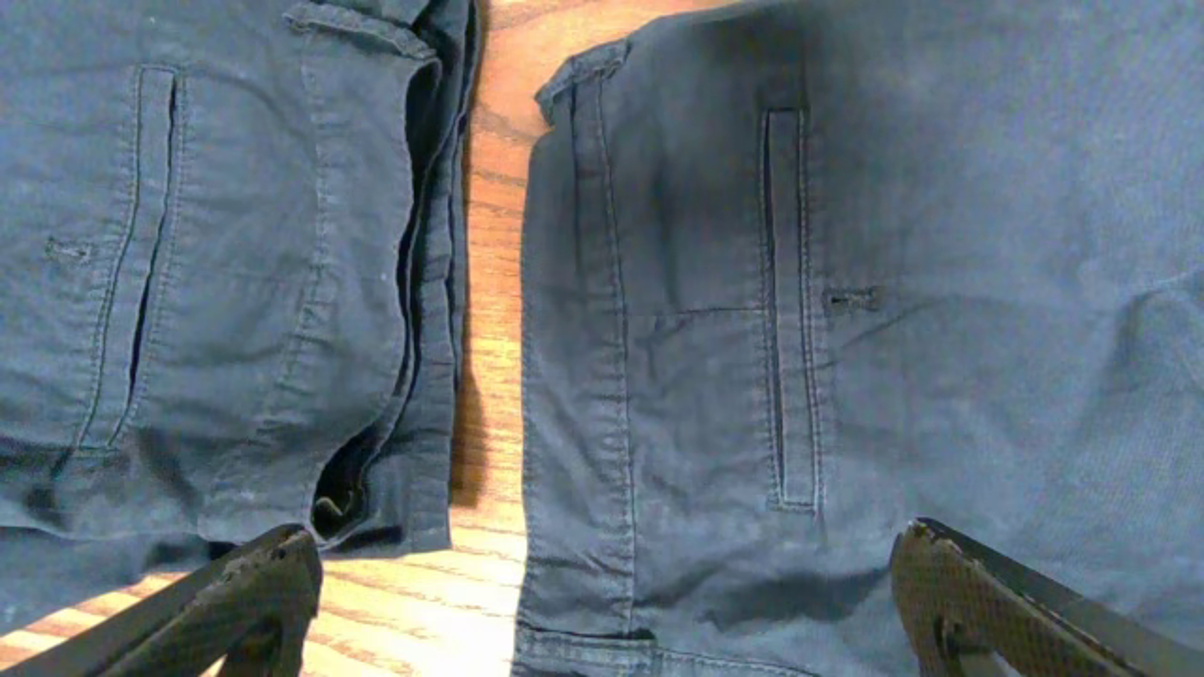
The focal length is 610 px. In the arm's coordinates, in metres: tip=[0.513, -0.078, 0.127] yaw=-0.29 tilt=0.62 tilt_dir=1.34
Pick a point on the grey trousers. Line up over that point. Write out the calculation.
Grey trousers: at (862, 236)
Spot straight below the gripper: (620, 487)
Offset right in the image ≈ 0.091 m
Offset up in the image ≈ 0.095 m
Image right, in the arm's axes = (cos(yaw), sin(yaw)) = (cos(-0.29), sin(-0.29)) = (0.958, -0.286)
Image up, in the arm's axes = (-sin(yaw), cos(yaw)) = (0.286, 0.958)
Move = offset right × image right + offset up × image up = 0.091 × (0.958, -0.286) + 0.095 × (0.286, 0.958) = (0.114, 0.065) m
Goal = tip + move = (0.513, -0.078) + (0.114, 0.065) = (0.627, -0.013) m
Length of the move = √(0.114² + 0.065²) = 0.131 m
Lined up already (within 0.02 m)? 0.131 ≥ 0.02, so no
